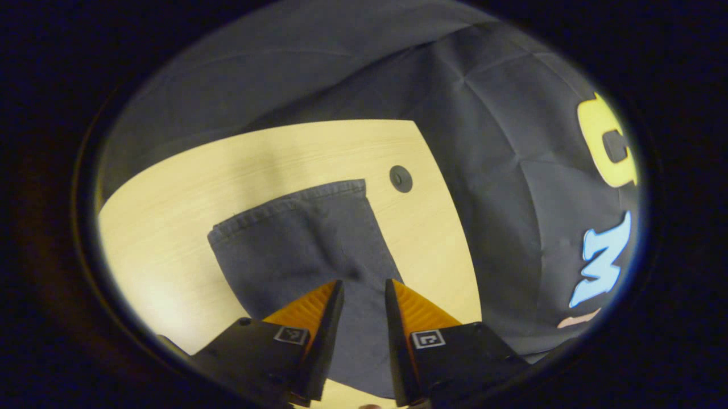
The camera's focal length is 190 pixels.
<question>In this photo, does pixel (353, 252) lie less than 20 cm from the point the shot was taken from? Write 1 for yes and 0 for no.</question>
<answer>0</answer>
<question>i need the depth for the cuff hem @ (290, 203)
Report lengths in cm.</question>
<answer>24.0 cm</answer>
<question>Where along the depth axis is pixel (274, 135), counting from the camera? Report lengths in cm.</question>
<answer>25.1 cm</answer>
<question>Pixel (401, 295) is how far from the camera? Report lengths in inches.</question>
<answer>4.5 in</answer>
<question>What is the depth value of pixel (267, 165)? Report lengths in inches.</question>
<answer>9.4 in</answer>
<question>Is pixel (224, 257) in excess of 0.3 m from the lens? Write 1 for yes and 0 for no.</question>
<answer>0</answer>
